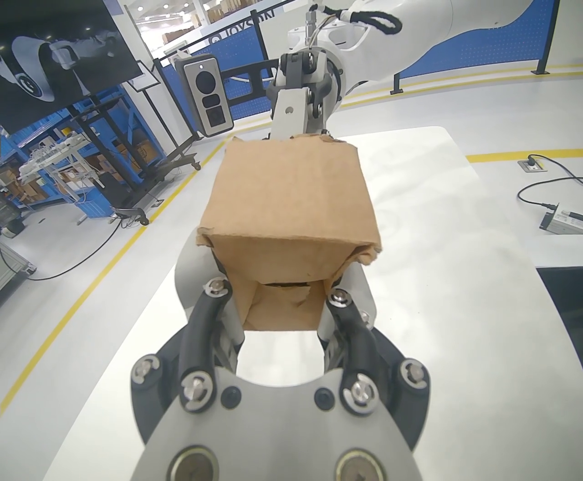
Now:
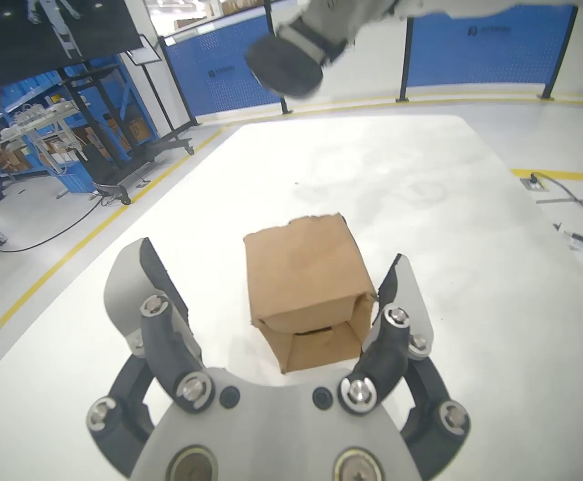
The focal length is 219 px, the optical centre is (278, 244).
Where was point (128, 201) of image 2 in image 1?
[146, 221]
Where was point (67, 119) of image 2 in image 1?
[80, 150]
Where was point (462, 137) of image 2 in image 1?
[444, 152]
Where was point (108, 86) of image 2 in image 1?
[114, 115]
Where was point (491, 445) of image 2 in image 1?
[451, 394]
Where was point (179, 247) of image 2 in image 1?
hidden
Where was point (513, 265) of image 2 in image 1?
[474, 269]
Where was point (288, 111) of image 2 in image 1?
hidden
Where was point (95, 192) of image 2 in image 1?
[114, 215]
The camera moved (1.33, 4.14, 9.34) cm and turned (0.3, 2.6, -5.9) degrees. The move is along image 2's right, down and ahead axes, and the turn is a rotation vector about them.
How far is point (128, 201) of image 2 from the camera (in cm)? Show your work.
Same point in image 1: (146, 221)
Lens distortion: small
Without the rotation = (146, 221) rotated by (-0.3, -2.6, 5.9) degrees = (135, 207)
Disparity in x = 135 - 128 = 7 px, too small to triangulate
Depth: about 181.8 cm
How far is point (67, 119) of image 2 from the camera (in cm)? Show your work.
Same point in image 1: (80, 150)
Lens distortion: too large to triangulate
Depth: about 190.7 cm
